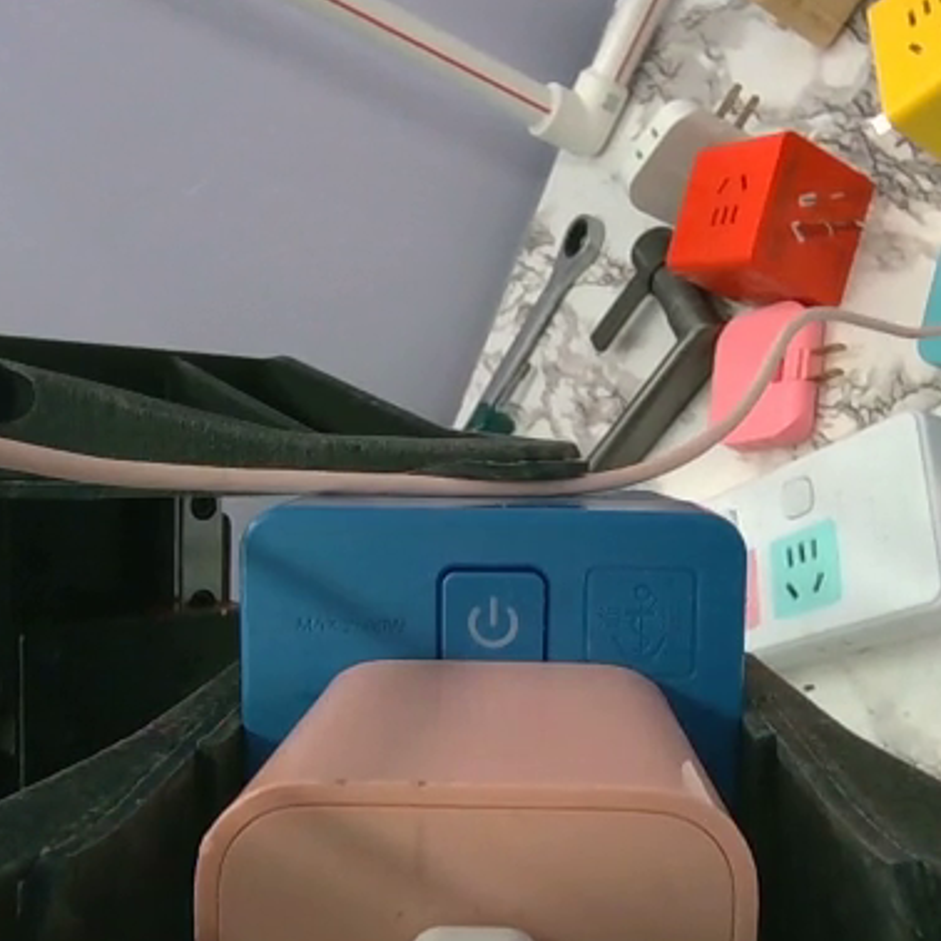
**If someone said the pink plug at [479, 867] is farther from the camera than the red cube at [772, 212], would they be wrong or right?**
wrong

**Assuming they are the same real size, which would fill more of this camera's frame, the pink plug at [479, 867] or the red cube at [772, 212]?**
the pink plug

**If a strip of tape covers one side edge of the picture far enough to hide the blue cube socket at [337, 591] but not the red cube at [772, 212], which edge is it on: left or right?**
left

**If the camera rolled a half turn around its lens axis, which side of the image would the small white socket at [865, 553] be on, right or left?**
left

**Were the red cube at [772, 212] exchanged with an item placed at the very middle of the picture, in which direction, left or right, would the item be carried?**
right

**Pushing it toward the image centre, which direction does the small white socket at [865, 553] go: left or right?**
left

